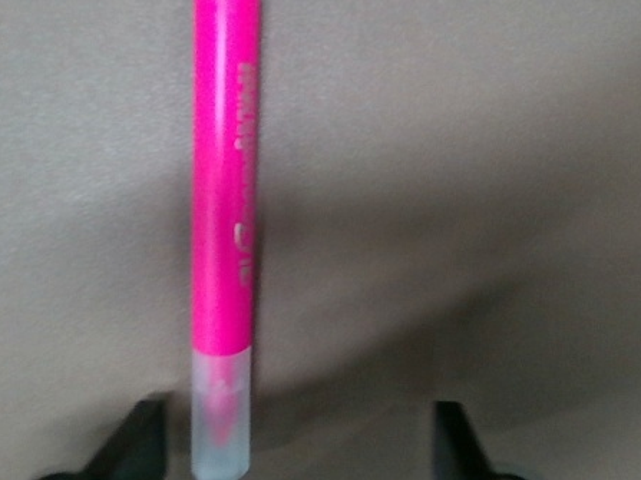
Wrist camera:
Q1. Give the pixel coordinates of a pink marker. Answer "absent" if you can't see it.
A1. (222,221)

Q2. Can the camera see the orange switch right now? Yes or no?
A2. No

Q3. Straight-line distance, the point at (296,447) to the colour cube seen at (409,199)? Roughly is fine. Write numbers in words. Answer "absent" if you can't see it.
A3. absent

